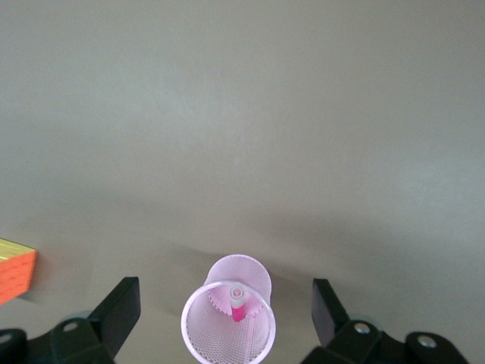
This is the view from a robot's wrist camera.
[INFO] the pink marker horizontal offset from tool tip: Right by 0.4 centimetres.
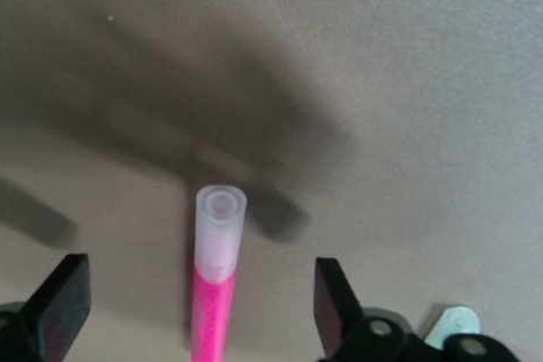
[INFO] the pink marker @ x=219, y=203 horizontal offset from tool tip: Right by 0.7 centimetres.
